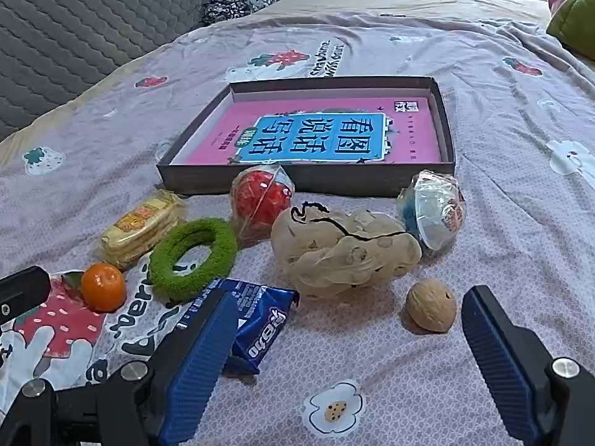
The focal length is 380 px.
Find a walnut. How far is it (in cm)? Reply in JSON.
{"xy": [429, 306], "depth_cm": 21.7}
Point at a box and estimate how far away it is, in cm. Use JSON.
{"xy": [304, 186], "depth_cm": 35.2}
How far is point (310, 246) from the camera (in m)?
0.23
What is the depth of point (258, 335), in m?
0.20
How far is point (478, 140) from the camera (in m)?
0.42
